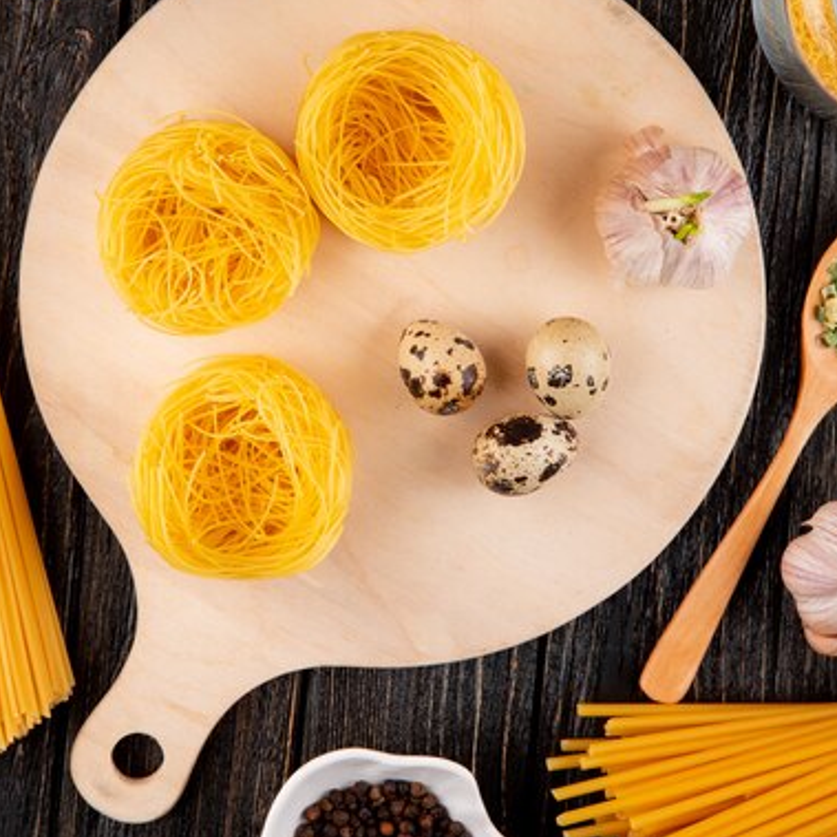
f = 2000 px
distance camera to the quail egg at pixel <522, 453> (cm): 61
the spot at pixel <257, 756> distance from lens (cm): 66
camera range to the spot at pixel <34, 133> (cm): 65
